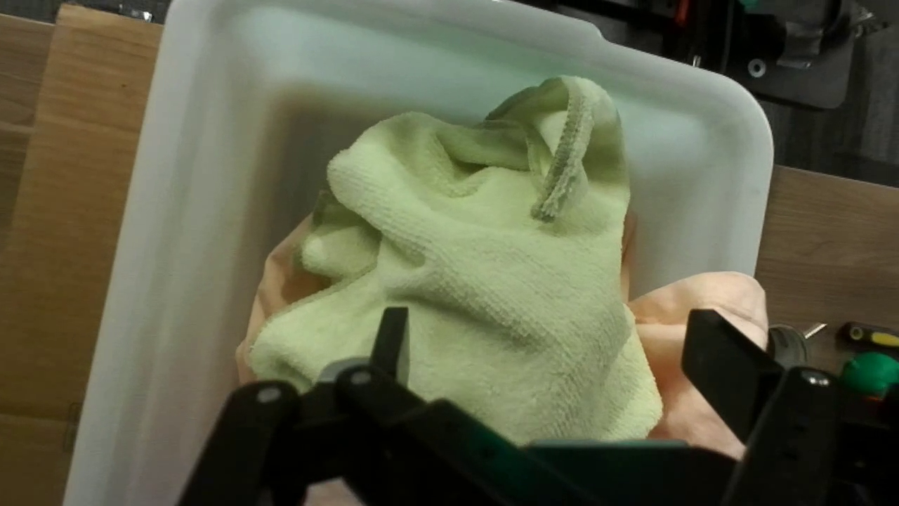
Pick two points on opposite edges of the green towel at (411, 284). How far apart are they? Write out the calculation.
Actual span ≈ 14.6 cm
Edge pixels: (299, 301), (620, 254)
Span in pixels = √((620 − 299)² + (301 − 254)²) = 324 px
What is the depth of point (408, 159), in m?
0.249
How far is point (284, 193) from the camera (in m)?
0.303
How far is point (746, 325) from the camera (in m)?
0.233
